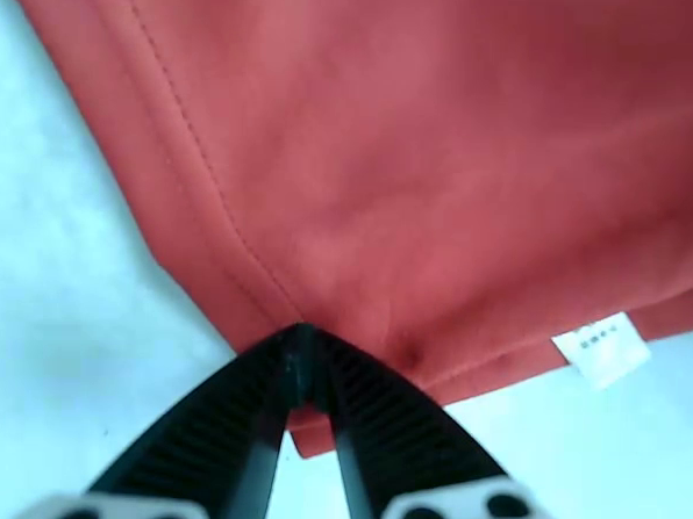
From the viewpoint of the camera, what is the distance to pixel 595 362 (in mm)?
120

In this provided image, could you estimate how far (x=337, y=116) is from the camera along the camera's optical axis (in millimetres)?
111

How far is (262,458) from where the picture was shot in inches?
3.79

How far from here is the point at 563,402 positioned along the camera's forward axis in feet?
0.402

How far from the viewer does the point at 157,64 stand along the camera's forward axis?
106mm

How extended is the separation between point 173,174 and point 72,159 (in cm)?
2.2

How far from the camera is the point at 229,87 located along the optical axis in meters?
0.107

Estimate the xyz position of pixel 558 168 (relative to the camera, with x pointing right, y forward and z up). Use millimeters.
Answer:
(46, 115, 20)

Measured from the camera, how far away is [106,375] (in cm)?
12.6

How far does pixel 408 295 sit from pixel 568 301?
35 millimetres

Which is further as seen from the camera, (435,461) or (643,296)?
(643,296)

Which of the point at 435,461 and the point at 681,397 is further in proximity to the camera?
the point at 681,397

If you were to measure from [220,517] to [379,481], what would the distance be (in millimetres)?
24

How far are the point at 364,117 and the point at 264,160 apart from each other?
0.023 metres

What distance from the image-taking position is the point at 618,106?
0.111m

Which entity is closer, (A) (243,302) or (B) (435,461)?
(B) (435,461)

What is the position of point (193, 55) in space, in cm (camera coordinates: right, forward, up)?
(-3.1, 10.5, 4.1)

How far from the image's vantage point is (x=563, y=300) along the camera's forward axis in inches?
4.57

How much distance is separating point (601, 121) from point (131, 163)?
9.9 centimetres

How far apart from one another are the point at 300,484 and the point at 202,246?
6.5 cm

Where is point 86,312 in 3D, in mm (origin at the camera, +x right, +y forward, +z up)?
(-61, 122, -12)
